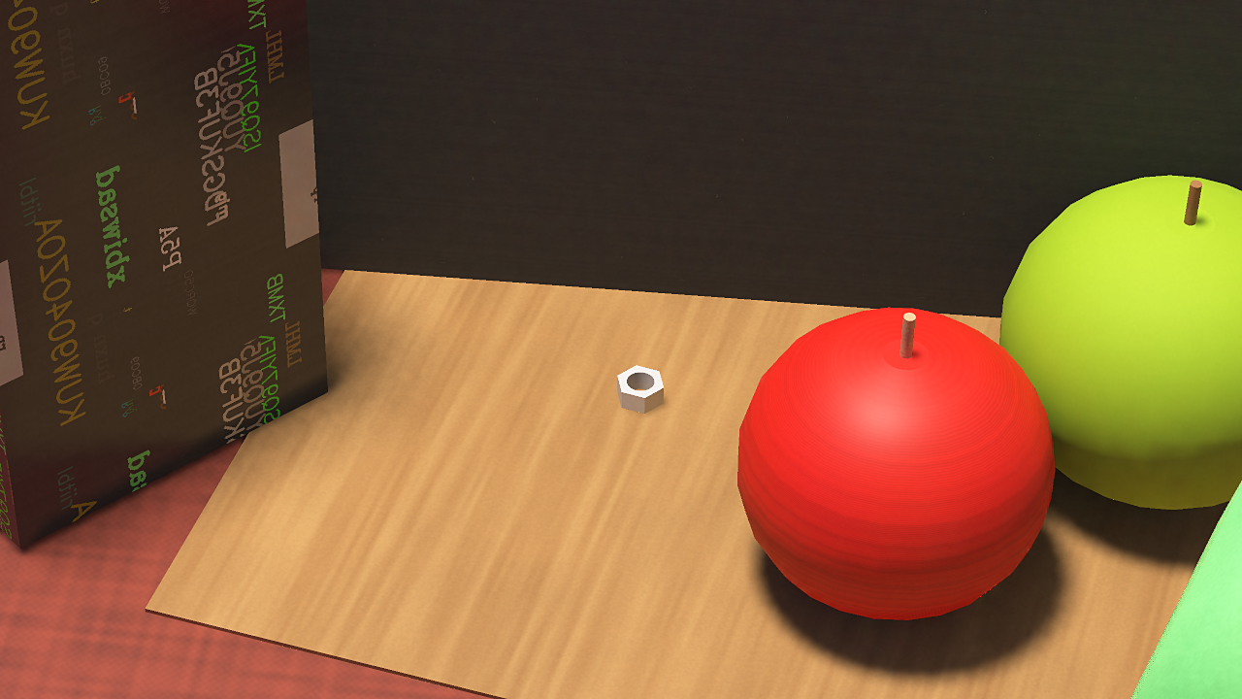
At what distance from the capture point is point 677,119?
74.8 centimetres

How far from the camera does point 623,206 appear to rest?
76.6 centimetres

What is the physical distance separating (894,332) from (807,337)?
2.0 centimetres

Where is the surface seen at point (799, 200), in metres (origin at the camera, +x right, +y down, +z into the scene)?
(0.041, -0.034, 0.760)

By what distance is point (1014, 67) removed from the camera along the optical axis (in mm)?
730

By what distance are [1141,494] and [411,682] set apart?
0.522 feet

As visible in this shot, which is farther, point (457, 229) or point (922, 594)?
point (457, 229)

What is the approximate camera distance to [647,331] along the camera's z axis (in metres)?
0.772

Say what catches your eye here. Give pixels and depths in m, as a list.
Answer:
- nut (639, 382): 0.756 m

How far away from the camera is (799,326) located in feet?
2.541

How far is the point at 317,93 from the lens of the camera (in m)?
0.753

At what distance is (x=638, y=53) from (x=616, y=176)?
3.5 cm

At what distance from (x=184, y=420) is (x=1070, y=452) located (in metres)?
0.192

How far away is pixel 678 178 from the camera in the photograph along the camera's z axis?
29.89 inches

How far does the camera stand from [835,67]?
735 mm

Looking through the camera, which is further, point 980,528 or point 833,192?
point 833,192

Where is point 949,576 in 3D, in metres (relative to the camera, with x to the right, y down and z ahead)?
(0.066, 0.046, 0.674)
